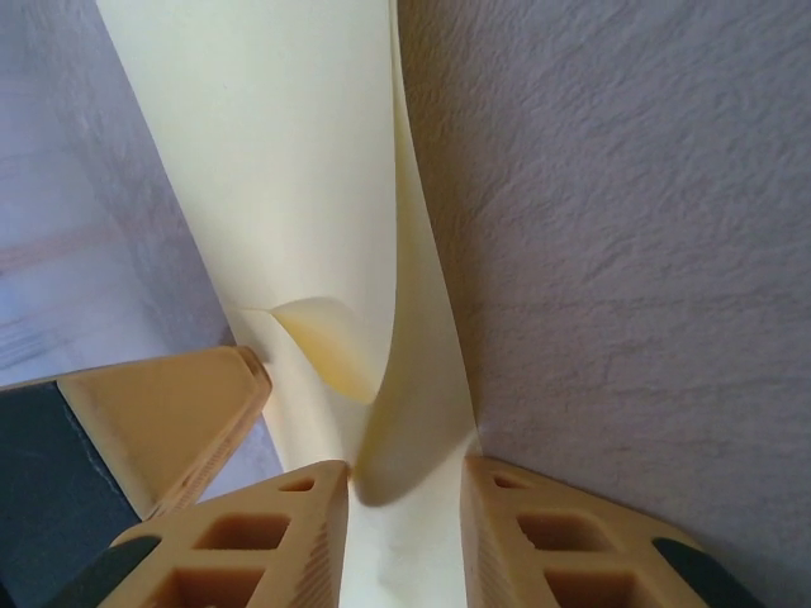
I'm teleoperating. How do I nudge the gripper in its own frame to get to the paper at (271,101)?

Left: 25 millimeters / up: 64 millimeters / forward: 29 millimeters

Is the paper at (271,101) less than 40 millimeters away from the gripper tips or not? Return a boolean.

False

